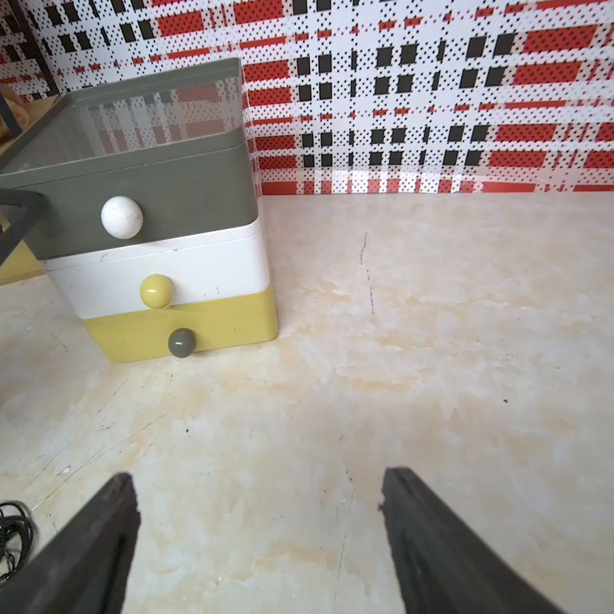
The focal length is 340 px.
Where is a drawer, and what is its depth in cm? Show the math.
Location: (215, 265)
Edges: (63, 293), (266, 253)
Apparent span = √((266 − 63)² + (293 − 253)²) = 207 px
True span ≈ 19.2 cm
Distance = focal length × true span ÷ apparent span = 340 × 19.2 ÷ 207 = 31.5 cm
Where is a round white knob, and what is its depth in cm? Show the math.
Location: (119, 212)
Edges: (101, 217), (143, 217)
Apparent span = 143 − 101 = 42 px
True span ≈ 3.0 cm
Distance = focal length × true span ÷ apparent span = 340 × 3.0 ÷ 42 = 24.3 cm
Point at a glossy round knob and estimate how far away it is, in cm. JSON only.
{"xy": [180, 340], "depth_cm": 34.8}
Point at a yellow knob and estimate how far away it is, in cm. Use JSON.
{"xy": [157, 286], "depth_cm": 30.0}
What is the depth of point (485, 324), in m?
0.36
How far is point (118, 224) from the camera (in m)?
0.25
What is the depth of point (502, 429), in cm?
29.1
